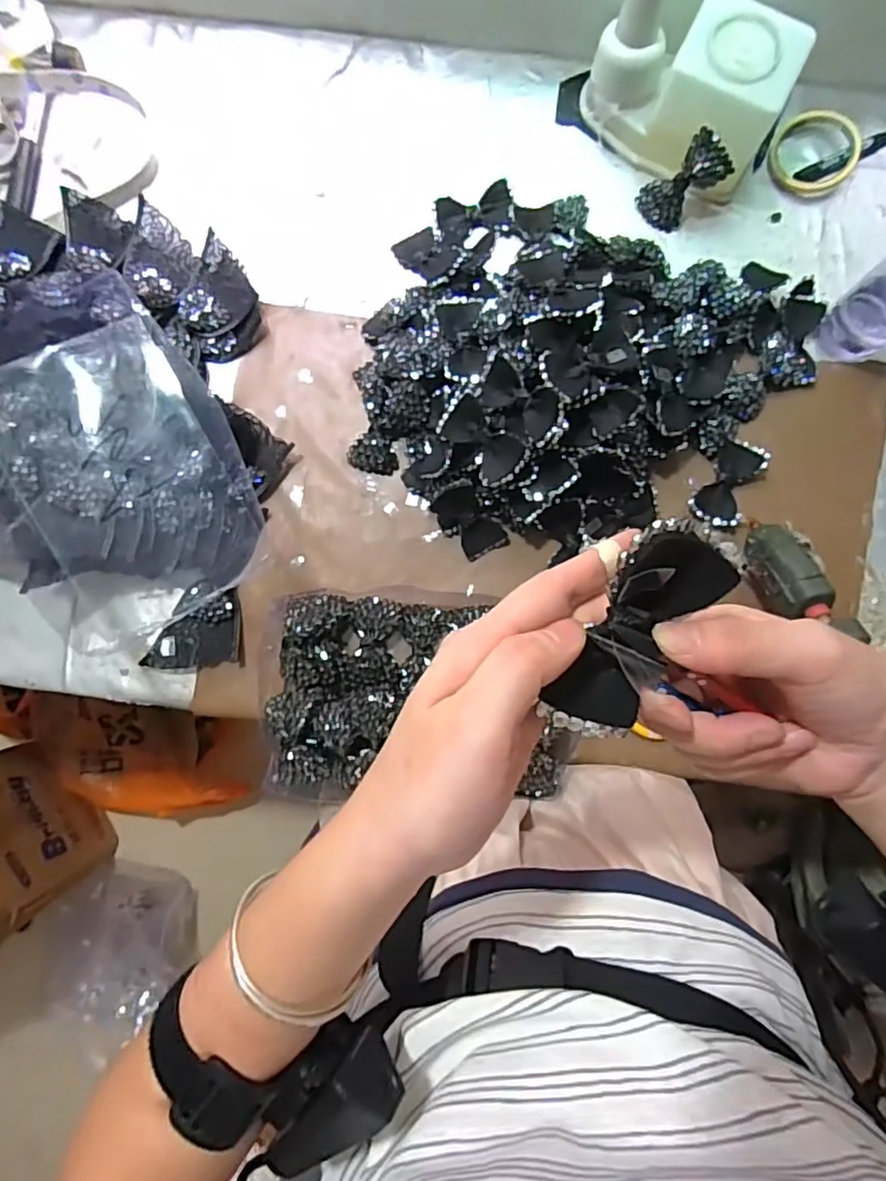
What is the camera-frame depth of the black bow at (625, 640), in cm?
22.7
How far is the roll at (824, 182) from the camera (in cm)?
67.6
